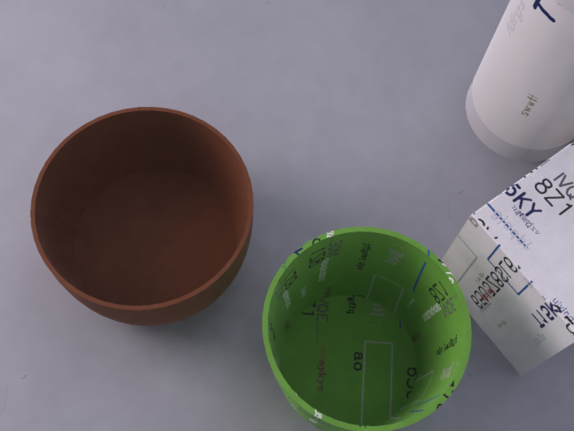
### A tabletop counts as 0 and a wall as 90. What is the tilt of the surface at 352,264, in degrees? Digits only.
84

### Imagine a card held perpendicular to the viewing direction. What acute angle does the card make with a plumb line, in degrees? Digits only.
67

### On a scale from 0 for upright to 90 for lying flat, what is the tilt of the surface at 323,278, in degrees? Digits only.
6

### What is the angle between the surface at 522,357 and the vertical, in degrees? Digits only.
0

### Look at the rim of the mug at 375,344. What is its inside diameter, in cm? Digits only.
8

